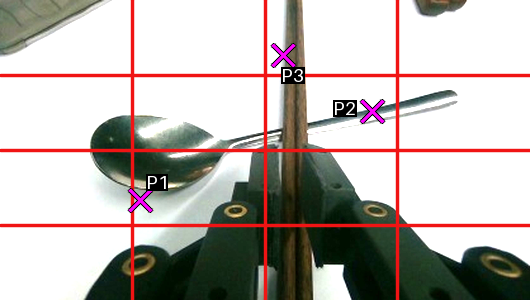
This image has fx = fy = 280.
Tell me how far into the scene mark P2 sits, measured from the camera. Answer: Close to 5.7in.
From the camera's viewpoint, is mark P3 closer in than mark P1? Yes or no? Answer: no
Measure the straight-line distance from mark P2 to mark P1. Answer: 4.7in or so.
